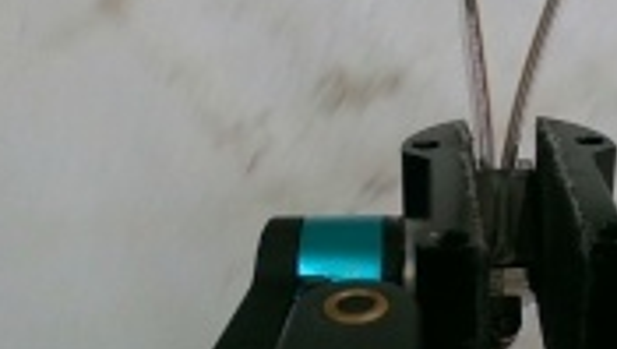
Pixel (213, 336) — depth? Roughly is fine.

6 inches from the camera.

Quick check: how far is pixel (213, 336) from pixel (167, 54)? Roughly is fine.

About 3 inches, straight-line.

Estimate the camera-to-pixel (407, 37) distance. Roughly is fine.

8 inches, roughly.

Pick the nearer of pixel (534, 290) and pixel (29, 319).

I'd say pixel (534, 290).

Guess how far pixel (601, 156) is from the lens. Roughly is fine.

Maybe 4 inches.

